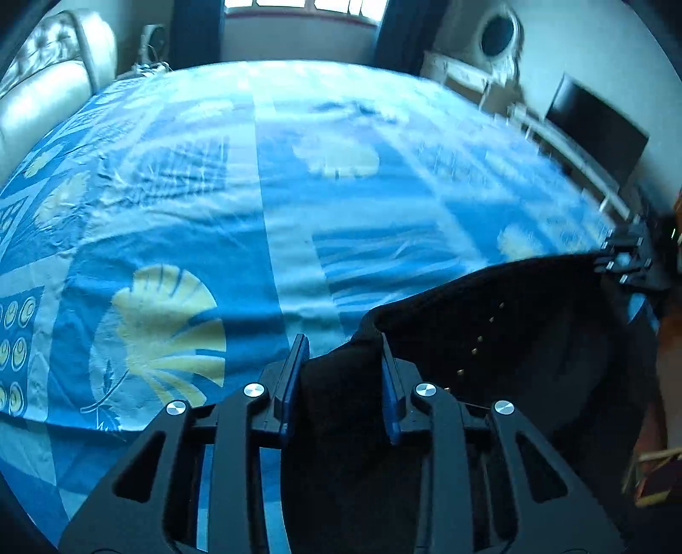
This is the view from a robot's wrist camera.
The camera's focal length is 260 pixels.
Prompt: Where along the depth axis is the spot at (449, 197), counting from the camera? (Unit: inches)
Response: About 13.2 inches.

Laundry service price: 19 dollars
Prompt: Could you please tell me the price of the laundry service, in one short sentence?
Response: The laundry service costs 19 dollars.

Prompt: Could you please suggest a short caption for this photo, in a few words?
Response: Gripper holding dark fabric in a bedroom

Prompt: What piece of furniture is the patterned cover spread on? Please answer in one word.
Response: Bed

Prompt: How much distance separates the camera from the blue shell-print bedspread seen at (213, 213)? (Unit: inches)
Response: The camera is 9.7 inches from the blue shell-print bedspread seen at (213, 213).

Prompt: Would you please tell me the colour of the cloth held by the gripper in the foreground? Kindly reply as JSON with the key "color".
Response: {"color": "black"}

